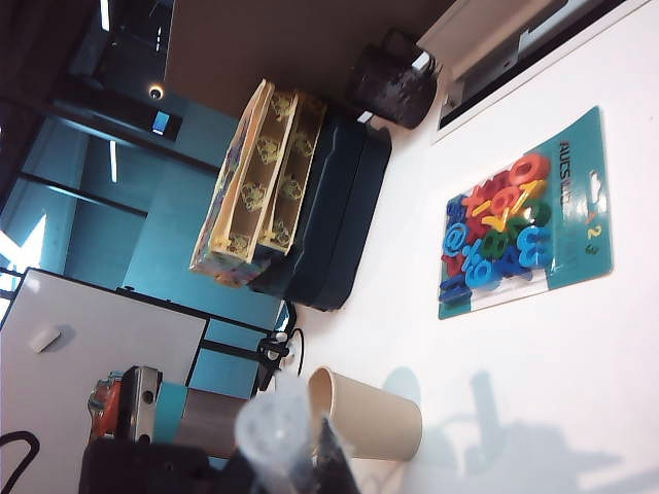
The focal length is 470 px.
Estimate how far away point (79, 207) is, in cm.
317.6
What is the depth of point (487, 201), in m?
0.409
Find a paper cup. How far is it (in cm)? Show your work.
Location: (374, 419)
Opposite edges: (351, 444), (373, 388)
Span in pixels = sqrt((373 - 351)^2 + (444 - 388)^2) = 60 px
True span: about 5.0 cm
Distance = focal length * true span / span in pixels = 470 * 5.0 / 60 = 39.2 cm
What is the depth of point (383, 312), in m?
0.546
